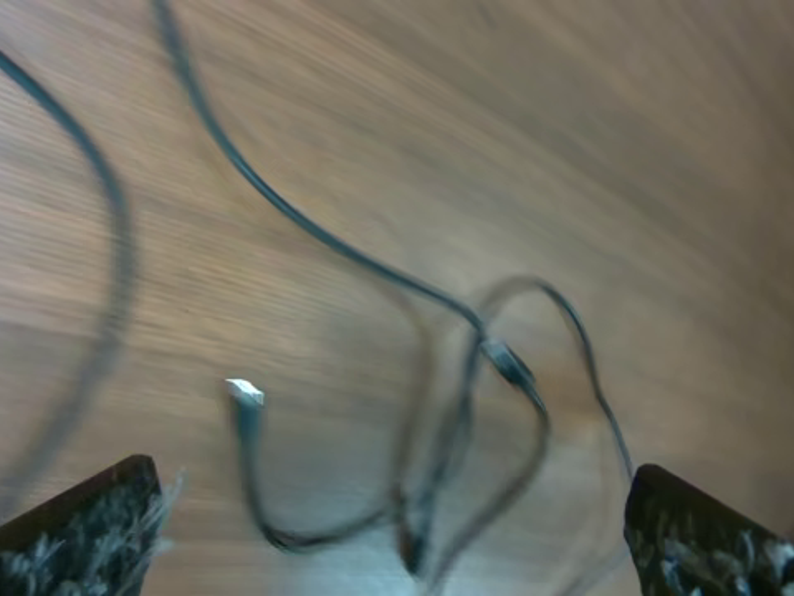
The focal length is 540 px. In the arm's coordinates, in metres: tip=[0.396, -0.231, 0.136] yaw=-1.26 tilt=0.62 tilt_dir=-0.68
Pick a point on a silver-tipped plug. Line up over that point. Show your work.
Silver-tipped plug: pixel (243, 389)
Where the gripper would land: (214, 339)
Error right in the image ~ 0.012 m
Error up in the image ~ -0.023 m
Image right, in the arm's axes = (cos(yaw), sin(yaw)) = (cos(-1.26), sin(-1.26)) = (0.306, -0.952)
Image up, in the arm's axes = (-sin(yaw), cos(yaw)) = (0.952, 0.306)
Move = error right * image right + error up * image up = 0.012 * (0.306, -0.952) + (-0.023) * (0.952, 0.306) = (-0.018, -0.018) m
Target = tip + move = (0.396, -0.231) + (-0.018, -0.018) = (0.378, -0.249) m
Length of the move = sqrt((-0.018)**2 + (-0.018)**2) = 0.025 m
Lined up before moving (within 0.02 m)? 0.025 >= 0.02, so no
